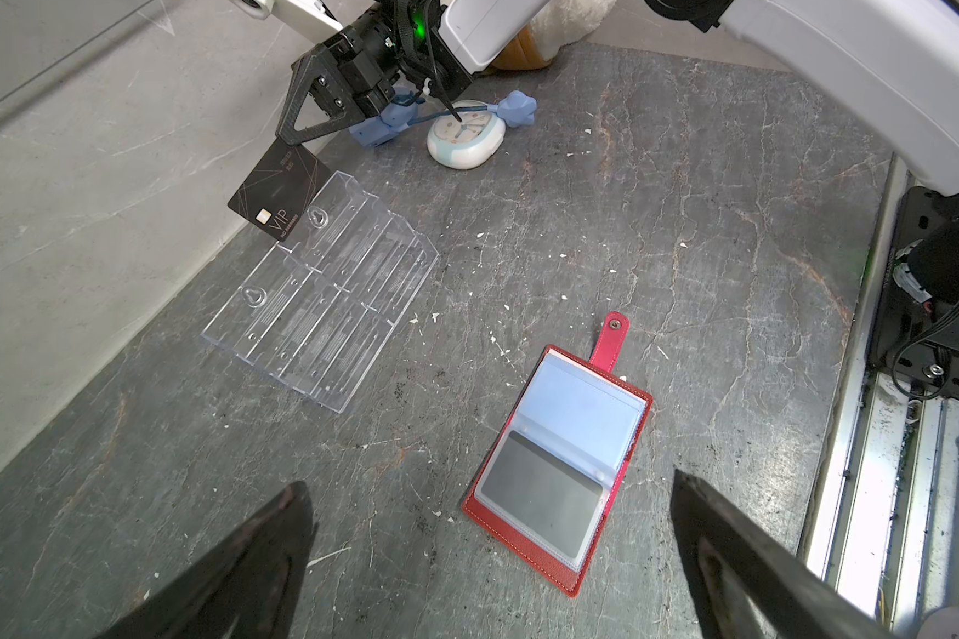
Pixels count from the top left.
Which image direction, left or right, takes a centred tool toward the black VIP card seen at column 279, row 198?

left

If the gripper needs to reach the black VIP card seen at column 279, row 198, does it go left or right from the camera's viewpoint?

left

